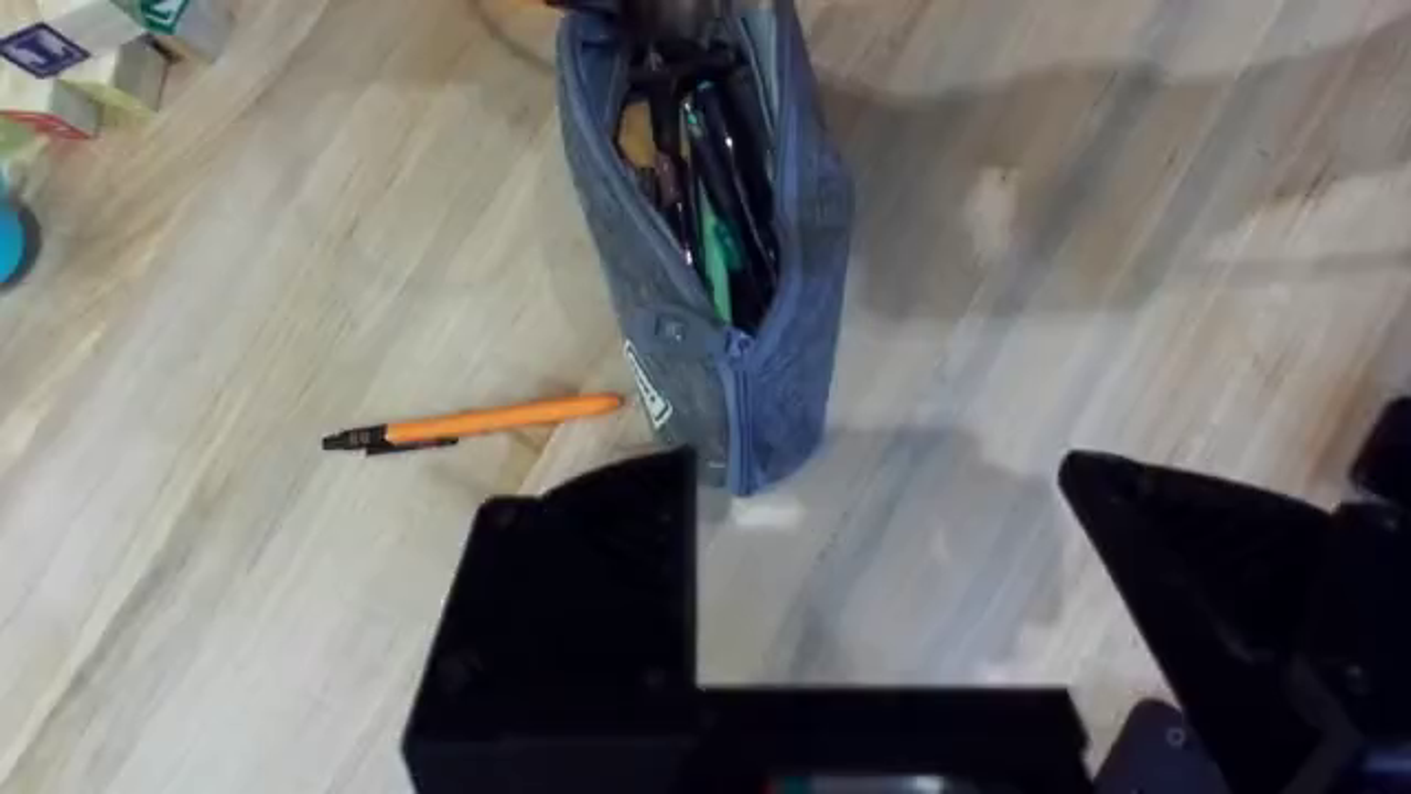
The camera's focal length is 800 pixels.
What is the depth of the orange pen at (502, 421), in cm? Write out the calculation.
Actual size ≈ 14.5 cm
Endpoints: (325, 448), (621, 403)
Apparent size = sqrt((621 - 325)^2 + (448 - 403)^2) = 299 px
Distance = focal length * actual size / apparent size = 800 * 14.5 / 299 = 38.8 cm
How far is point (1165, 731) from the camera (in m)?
0.343
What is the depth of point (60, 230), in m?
0.419
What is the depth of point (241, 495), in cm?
39.5
